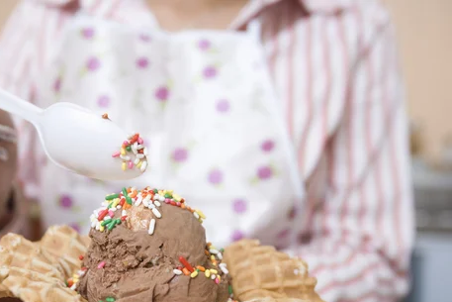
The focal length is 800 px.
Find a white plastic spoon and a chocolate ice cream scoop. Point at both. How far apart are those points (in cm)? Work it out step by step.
White plastic spoon: at (50, 124), depth ≈ 35.2 cm
Chocolate ice cream scoop: at (152, 257), depth ≈ 33.7 cm
Offset in the image plane ≈ 7.3 cm
Depth offset = 35.2 − 33.7 = 1.5 cm
Distance = √(offset in the image plane² + depth offset²) = √(7.3² + 1.5²) = 7.5 cm
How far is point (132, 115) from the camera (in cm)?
46.1
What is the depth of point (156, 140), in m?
0.464
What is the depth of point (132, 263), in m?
0.336
